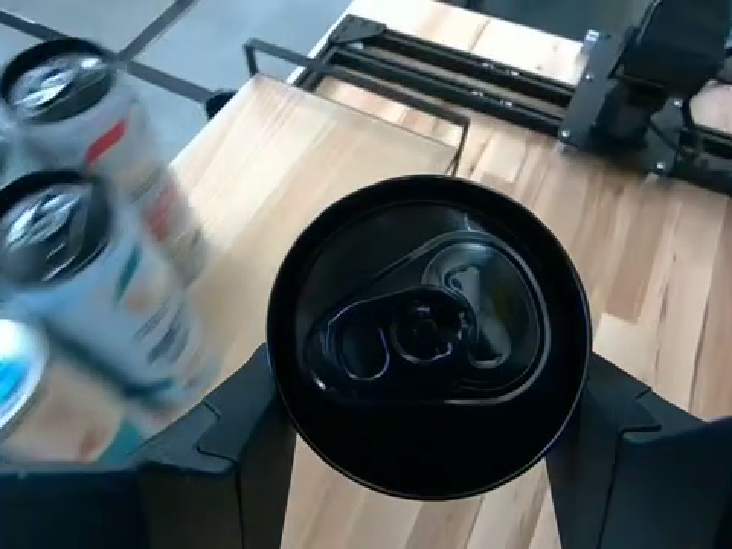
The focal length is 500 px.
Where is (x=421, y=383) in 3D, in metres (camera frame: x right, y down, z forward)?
(0.010, 0.019, 0.086)

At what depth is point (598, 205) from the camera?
0.563 meters

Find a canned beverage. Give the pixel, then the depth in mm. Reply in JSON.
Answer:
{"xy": [430, 336], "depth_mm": 86}

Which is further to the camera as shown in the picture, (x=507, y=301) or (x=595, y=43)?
(x=595, y=43)

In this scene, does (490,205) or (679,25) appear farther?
(679,25)

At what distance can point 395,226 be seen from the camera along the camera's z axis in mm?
93

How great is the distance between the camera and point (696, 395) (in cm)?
45.8

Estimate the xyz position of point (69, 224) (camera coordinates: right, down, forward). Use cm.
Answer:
(-11.0, -1.8, 17.8)

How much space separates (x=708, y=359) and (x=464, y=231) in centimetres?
50.0

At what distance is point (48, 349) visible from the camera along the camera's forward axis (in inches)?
7.04

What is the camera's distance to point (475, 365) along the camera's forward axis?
0.089 metres

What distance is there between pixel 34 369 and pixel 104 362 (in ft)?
0.147

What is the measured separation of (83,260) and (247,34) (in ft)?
6.926

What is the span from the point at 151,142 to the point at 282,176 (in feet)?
0.498

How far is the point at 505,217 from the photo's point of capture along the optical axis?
0.294ft

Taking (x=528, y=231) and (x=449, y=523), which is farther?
(x=449, y=523)

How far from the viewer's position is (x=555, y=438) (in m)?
0.065

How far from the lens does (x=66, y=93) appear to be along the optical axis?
0.700 feet
